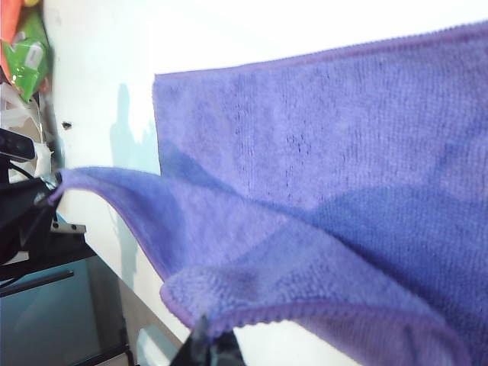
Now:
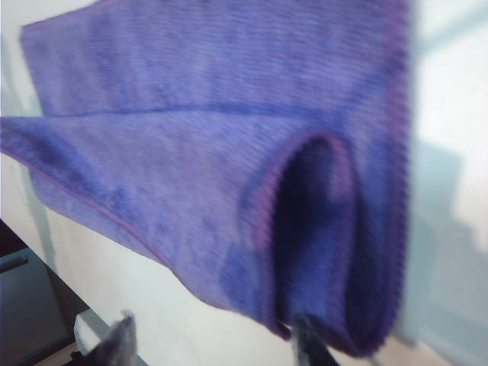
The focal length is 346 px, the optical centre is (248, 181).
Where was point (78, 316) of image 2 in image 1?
[142, 330]
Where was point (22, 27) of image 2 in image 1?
[155, 75]
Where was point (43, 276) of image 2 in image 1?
[85, 291]
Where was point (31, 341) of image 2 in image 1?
[65, 354]
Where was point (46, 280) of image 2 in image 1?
[87, 296]
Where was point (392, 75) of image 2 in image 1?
out of view
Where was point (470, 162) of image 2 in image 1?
out of view
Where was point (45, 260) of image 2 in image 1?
[121, 275]
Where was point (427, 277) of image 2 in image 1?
out of view
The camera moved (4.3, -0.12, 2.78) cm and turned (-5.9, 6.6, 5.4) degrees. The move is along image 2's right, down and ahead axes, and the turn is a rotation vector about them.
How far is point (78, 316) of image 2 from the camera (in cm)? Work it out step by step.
In image 1: (142, 330)
Lens distortion: small
Without the rotation = (142, 330) rotated by (5.9, -6.6, -5.4) degrees = (115, 305)
Disparity in x = 115 - 78 = 37 px
Pixels from centre = 115 - 248 = -133 px
Depth = (focal length * move right - pixels from centre * move ahead) / disparity = (346 * 4.3 - (-133) * 2.78) / 37 = (1487.8 - (-369.74)) / 37 = 1857.54 / 37 = 50.2 cm
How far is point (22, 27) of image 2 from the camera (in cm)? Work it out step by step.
In image 1: (155, 75)
Lens distortion: small
Without the rotation = (155, 75) rotated by (5.9, -6.6, -5.4) degrees = (94, 41)
Disparity in x = 94 - 22 = 72 px
Pixels from centre = 94 - 248 = -154 px
Depth = (focal length * move right - pixels from centre * move ahead) / disparity = (346 * 4.3 - (-154) * 2.78) / 72 = (1487.8 - (-428.12)) / 72 = 1915.92 / 72 = 26.6 cm
